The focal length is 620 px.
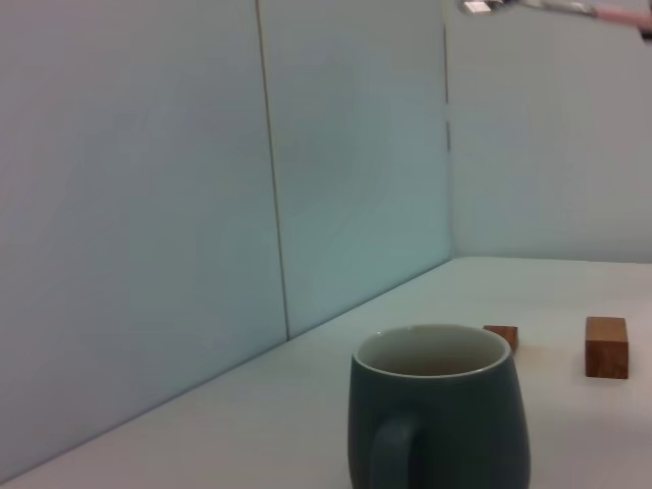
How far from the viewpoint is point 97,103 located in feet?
1.467

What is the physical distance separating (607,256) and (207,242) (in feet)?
1.943

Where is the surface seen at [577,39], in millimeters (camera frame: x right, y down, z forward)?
(338, -273, 822)

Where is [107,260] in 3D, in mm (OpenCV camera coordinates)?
(-158, 10, 465)

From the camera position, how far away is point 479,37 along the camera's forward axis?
2.901ft

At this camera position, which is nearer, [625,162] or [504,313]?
[504,313]

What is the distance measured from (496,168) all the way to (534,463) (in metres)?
0.603

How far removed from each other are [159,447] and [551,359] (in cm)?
33.1

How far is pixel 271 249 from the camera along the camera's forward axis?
61.7 centimetres

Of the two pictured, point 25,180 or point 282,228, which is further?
point 282,228

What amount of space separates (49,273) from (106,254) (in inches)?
1.78

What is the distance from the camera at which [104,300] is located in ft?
1.532

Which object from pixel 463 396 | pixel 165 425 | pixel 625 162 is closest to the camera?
pixel 463 396

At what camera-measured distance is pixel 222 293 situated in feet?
1.857

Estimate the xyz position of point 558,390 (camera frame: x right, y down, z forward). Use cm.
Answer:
(18.3, 11.0, 47.7)

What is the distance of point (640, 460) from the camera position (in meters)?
0.373

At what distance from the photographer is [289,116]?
62.2 cm

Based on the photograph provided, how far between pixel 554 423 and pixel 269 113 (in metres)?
0.365

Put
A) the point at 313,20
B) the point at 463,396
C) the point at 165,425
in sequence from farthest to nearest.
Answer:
the point at 313,20 → the point at 165,425 → the point at 463,396

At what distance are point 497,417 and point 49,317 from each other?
0.306 m

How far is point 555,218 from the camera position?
0.891 m

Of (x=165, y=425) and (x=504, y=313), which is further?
(x=504, y=313)

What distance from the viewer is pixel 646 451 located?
1.251ft
